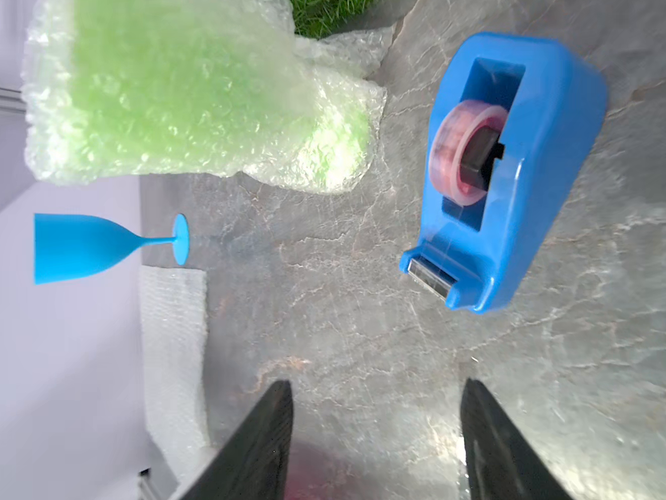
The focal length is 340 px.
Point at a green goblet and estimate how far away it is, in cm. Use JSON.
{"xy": [180, 73], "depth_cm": 14.7}
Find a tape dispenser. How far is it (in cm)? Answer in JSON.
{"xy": [531, 166], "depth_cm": 12.9}
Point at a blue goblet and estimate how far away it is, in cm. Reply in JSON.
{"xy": [79, 247], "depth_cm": 42.8}
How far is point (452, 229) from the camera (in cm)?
16.6
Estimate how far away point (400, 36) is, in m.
0.229
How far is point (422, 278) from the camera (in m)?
0.164
